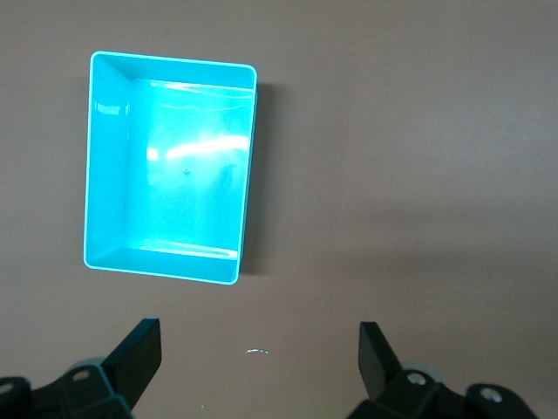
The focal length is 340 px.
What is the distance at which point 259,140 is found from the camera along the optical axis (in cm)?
58.5

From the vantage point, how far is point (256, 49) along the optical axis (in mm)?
566

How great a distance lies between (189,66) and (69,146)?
28.1 centimetres

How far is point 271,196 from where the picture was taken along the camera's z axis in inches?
23.47

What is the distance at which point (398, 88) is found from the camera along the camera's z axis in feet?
1.86

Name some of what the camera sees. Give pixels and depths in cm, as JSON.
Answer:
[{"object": "teal bin", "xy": [166, 175], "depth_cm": 59.8}]

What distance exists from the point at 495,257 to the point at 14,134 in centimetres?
88.4

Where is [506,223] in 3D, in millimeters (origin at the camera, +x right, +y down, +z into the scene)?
(395, 19, 588)

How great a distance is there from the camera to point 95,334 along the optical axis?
640mm

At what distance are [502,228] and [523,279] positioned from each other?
103mm

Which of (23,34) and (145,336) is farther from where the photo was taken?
(23,34)

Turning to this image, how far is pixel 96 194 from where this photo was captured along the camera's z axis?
52.2 cm

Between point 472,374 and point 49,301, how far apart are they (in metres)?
0.81

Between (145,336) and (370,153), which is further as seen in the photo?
(370,153)

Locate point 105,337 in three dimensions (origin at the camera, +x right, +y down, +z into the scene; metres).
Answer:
(-0.336, 0.237, 0.640)

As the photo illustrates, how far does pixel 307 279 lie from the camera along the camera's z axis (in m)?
0.61

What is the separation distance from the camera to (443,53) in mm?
557

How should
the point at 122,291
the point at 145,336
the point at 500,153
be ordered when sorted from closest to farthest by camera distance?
1. the point at 145,336
2. the point at 500,153
3. the point at 122,291
